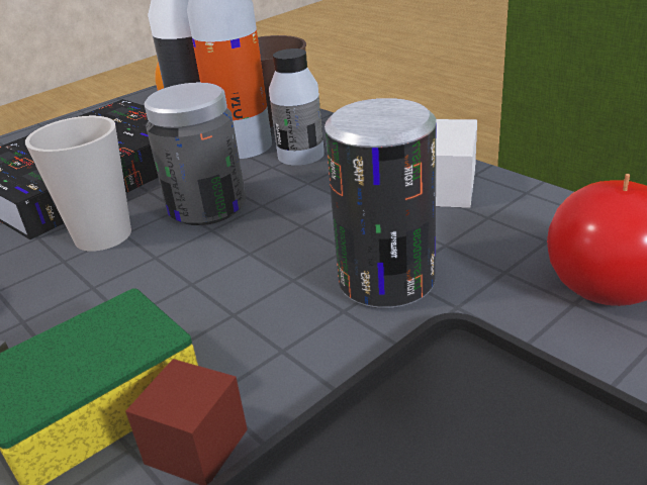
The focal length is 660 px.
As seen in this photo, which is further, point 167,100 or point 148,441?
point 167,100

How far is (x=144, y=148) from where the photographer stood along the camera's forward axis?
60.3 centimetres

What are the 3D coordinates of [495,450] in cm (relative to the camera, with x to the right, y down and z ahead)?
(8.5, 10.3, 32.4)

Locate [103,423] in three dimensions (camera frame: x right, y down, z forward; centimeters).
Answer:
(-11.4, 9.4, 34.2)

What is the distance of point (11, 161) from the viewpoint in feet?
1.971

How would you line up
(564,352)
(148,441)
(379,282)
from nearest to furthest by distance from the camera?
(148,441) → (564,352) → (379,282)

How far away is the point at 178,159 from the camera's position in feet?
1.650

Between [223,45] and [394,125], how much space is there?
27.1 centimetres

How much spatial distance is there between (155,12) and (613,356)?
49.2cm

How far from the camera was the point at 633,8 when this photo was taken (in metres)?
1.305

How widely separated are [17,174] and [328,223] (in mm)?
279

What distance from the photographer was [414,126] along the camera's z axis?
37.0cm

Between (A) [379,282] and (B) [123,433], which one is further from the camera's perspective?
(A) [379,282]

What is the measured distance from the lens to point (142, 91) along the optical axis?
0.844 metres

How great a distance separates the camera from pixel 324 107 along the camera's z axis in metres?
2.549

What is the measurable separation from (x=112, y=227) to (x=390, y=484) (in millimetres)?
311

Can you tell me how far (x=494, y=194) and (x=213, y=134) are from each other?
23.3cm

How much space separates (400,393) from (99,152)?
0.919 feet

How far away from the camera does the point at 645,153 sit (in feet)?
4.631

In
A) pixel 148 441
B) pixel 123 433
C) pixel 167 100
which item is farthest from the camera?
pixel 167 100

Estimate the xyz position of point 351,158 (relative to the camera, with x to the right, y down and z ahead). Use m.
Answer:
(0.016, -0.048, 0.373)

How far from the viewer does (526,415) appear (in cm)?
34.1
